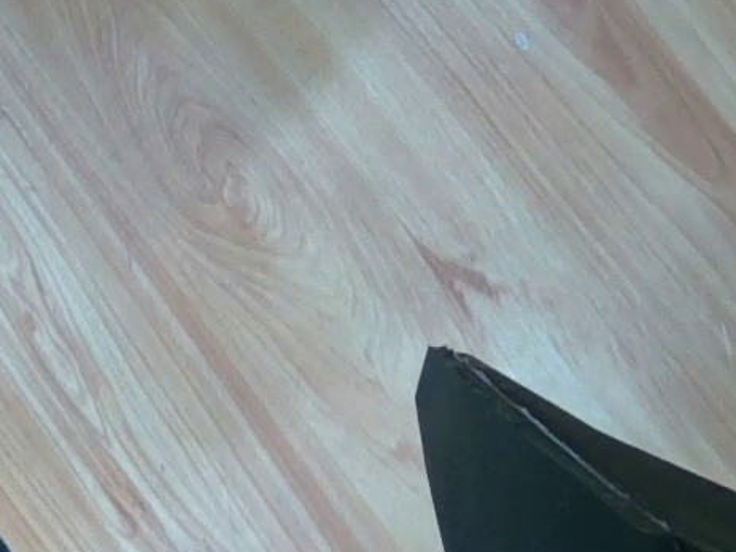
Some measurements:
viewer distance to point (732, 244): 25 cm
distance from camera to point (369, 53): 26 cm
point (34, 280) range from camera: 32 cm
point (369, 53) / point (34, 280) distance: 14 cm
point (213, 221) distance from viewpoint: 29 cm
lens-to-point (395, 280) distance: 28 cm
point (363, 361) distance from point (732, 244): 10 cm
